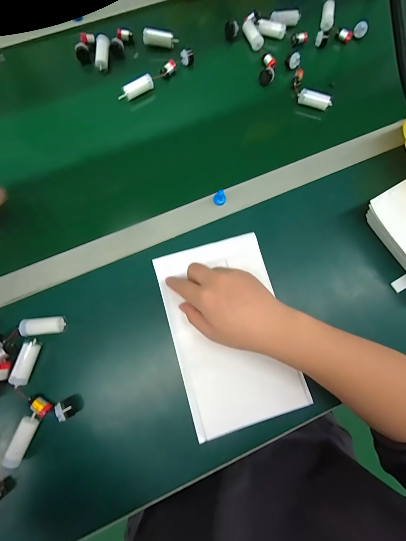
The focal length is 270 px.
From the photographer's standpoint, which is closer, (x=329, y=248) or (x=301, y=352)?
(x=301, y=352)

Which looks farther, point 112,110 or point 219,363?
point 112,110

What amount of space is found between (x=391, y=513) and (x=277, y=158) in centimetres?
57.8

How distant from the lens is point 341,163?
1.268 feet

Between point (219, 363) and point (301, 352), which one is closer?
point (301, 352)

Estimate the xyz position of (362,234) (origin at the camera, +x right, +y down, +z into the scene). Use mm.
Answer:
(241, -54, 400)

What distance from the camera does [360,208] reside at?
40.0cm

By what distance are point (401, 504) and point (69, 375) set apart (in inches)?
15.20

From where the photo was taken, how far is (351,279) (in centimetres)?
38.8

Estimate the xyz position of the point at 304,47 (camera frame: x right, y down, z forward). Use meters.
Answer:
(0.195, -0.428, 0.509)

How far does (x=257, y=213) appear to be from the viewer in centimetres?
38.6

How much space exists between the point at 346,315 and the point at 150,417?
0.978 ft

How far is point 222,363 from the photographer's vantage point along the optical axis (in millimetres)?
347

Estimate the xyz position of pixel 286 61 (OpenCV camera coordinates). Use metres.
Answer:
(0.149, -0.372, 0.472)

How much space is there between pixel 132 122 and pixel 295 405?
23.27 inches

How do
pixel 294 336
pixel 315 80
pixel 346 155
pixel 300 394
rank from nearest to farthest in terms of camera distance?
1. pixel 294 336
2. pixel 300 394
3. pixel 346 155
4. pixel 315 80

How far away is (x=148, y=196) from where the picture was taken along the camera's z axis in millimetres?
626

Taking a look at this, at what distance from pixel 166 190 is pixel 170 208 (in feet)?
0.136

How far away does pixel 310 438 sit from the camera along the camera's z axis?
0.396m

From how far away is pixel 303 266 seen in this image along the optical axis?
388 mm

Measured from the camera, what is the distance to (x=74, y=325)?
1.189 feet

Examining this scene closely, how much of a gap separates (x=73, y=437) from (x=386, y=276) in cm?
48.6

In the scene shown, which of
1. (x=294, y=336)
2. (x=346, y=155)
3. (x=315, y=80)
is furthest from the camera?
(x=315, y=80)
